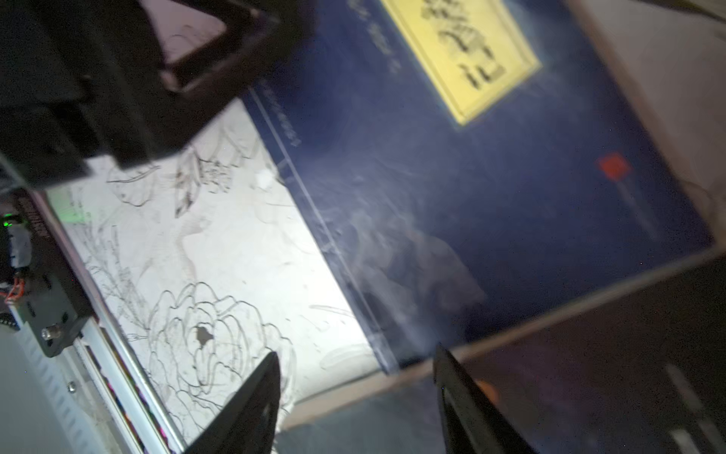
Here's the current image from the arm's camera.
how far is the yellow label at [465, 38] off the gripper centerline, left or right (metres)?
right: 0.043
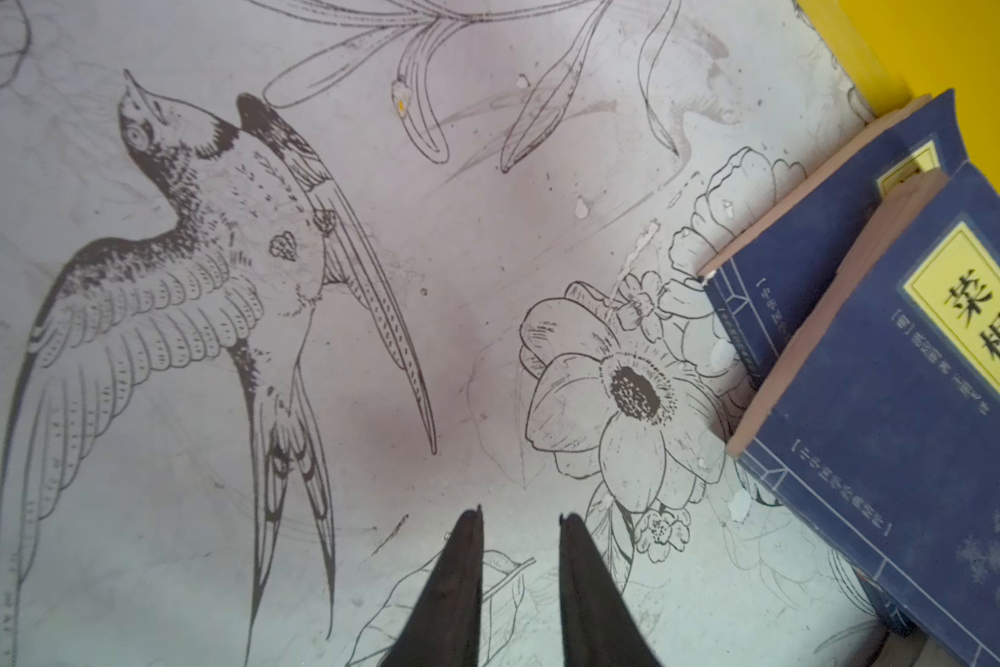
how far is the navy book at [931, 420] off the gripper centerline, left or right (metres)?
right: 0.156
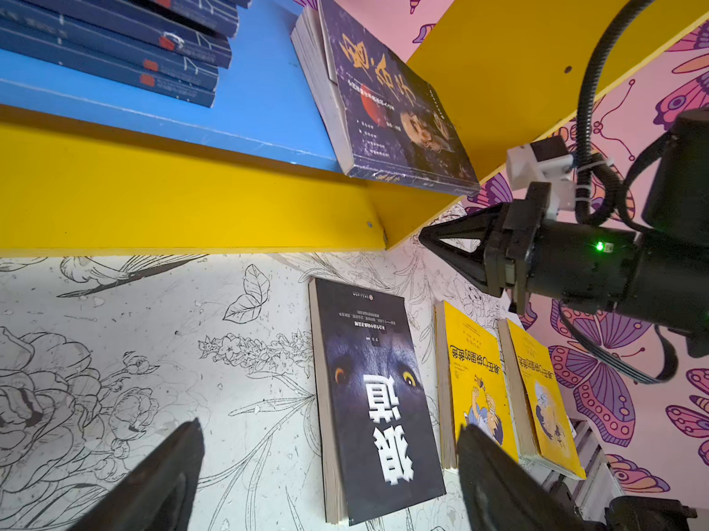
how far is the labelled book at [380, 461] off the gripper centerline, left or right (metres)?
right: 0.051
